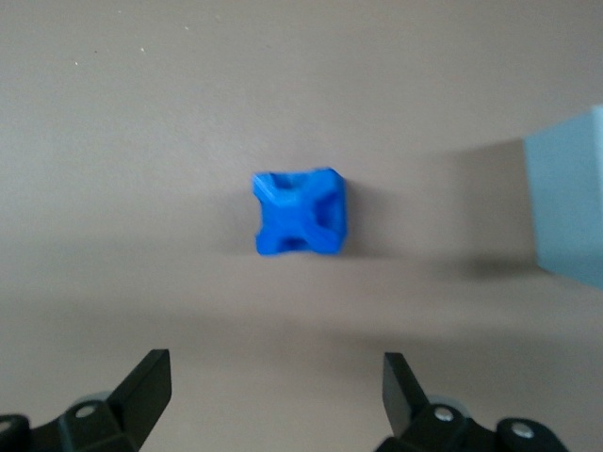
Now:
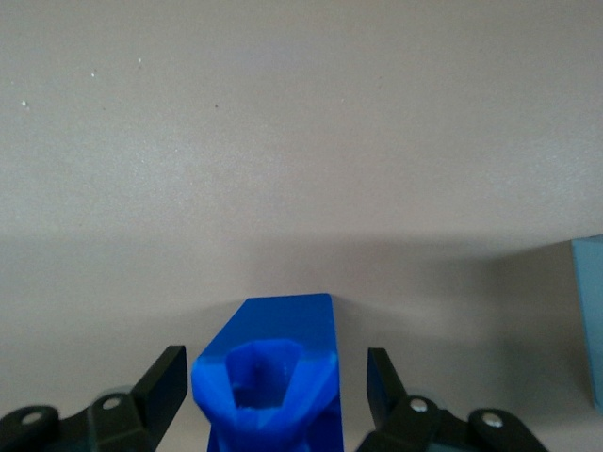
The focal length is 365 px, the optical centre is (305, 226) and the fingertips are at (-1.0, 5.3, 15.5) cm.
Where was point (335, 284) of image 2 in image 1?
[338, 160]
